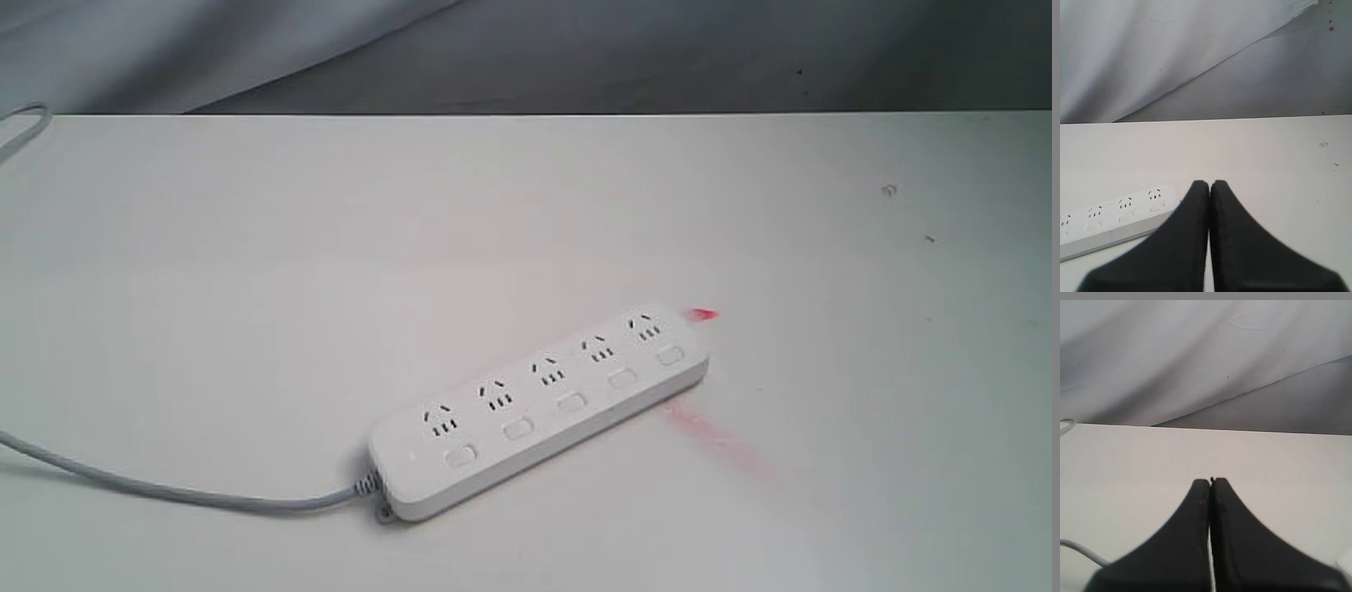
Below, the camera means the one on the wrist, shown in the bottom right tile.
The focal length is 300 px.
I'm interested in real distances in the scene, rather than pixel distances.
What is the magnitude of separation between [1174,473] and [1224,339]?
0.54 metres

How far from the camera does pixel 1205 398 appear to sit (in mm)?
995

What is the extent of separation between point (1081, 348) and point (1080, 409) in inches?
7.67

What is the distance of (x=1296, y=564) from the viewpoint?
0.06 metres

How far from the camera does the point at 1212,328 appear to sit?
2.935ft

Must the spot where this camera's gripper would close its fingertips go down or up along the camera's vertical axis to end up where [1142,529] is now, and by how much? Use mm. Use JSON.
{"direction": "down", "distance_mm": 86}

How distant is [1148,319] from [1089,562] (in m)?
0.71

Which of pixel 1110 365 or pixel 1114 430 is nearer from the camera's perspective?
pixel 1114 430

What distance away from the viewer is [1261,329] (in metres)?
0.92

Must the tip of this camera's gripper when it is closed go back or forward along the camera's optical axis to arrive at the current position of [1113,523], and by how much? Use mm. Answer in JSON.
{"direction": "forward", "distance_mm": 300}

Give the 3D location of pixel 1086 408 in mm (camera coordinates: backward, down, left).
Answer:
(-960, -122, 382)

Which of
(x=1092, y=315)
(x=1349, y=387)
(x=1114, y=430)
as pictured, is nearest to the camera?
(x=1114, y=430)

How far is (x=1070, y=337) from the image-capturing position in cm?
85.7

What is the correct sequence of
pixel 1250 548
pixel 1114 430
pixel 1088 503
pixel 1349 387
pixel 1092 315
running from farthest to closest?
pixel 1349 387
pixel 1092 315
pixel 1114 430
pixel 1088 503
pixel 1250 548

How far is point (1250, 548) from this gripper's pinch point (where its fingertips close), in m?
0.05

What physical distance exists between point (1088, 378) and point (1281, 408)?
0.64 m

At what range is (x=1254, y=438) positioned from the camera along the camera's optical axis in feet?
2.35

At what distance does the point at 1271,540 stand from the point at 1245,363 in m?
0.94

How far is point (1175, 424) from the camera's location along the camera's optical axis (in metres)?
1.03

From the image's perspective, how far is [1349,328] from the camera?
3.113 feet

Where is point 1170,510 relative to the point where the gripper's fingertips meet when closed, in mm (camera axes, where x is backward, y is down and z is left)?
(-332, 70, 56)

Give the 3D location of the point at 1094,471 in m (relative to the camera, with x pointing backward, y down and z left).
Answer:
(-0.536, 0.044, 0.197)

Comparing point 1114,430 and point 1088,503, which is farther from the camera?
point 1114,430

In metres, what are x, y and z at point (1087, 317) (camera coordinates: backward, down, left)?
(-0.837, -0.360, 0.332)

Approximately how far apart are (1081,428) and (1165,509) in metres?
0.36

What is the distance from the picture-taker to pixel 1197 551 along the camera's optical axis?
68 mm
